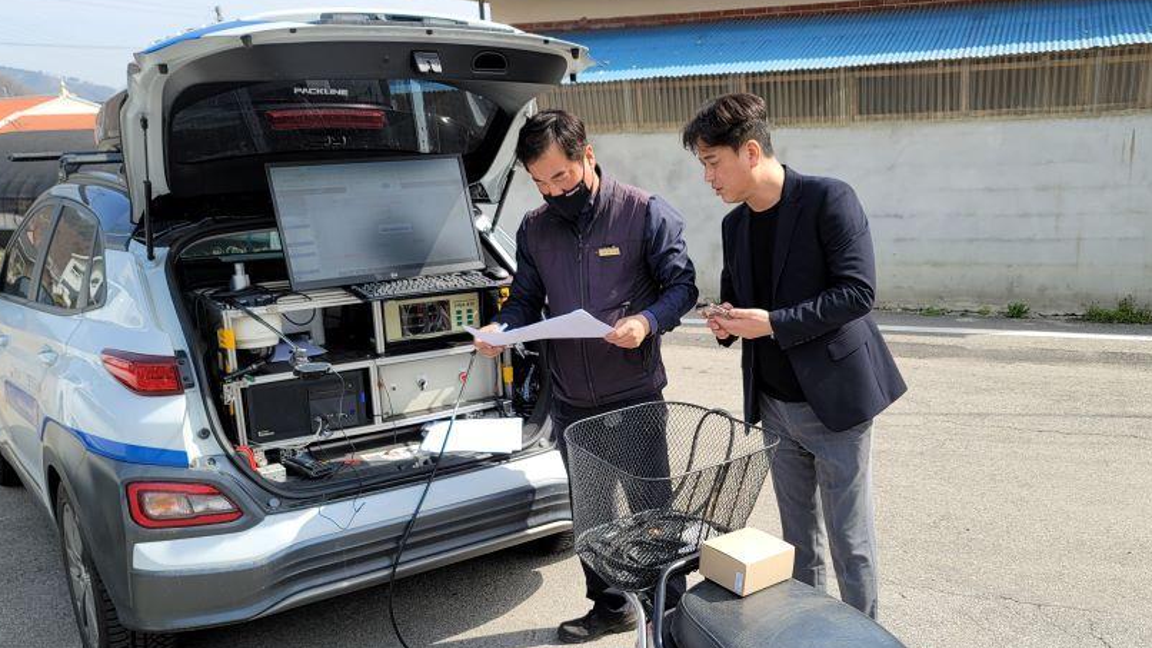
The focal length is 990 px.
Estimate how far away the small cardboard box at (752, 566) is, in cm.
213.7
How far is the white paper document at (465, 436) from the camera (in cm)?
382.2
